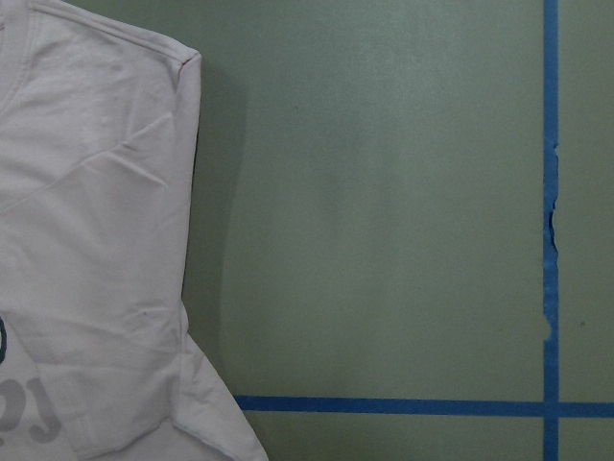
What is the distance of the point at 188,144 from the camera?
306 mm

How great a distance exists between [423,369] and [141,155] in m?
0.24

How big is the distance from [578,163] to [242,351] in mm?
264

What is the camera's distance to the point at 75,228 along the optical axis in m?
0.30

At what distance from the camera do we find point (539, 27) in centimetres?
31.1

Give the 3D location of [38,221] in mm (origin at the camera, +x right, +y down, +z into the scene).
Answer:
(-186, -5, 306)

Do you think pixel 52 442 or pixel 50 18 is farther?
pixel 50 18

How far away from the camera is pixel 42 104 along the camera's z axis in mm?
312

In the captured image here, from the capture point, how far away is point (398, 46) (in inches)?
12.28

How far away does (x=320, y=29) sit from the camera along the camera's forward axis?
314 mm

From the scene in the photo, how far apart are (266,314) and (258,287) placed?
1.9 cm

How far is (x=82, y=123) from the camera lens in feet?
1.02

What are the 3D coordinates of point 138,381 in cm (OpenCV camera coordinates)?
(-11.3, 10.2, 29.5)

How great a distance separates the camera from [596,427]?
293 mm

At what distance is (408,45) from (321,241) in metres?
0.15

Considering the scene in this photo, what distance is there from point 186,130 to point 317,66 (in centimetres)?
10.1

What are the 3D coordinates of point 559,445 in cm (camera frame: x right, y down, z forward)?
(16.7, 14.4, 29.3)

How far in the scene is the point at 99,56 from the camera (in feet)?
1.03

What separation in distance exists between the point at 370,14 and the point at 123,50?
177 mm
